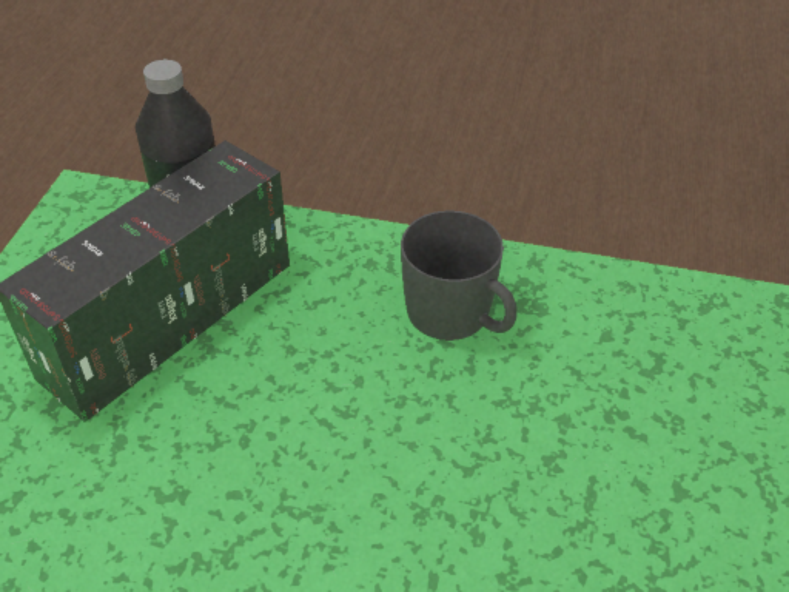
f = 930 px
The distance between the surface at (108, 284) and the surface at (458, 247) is 29.4 cm.
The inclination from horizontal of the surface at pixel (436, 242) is 86 degrees.
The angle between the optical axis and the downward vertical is 43 degrees.
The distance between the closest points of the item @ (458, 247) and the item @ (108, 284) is 10.8 cm.
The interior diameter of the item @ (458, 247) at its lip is 7.9 cm.
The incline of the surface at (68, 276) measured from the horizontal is 0 degrees.
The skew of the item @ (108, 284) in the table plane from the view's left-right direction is 50 degrees.
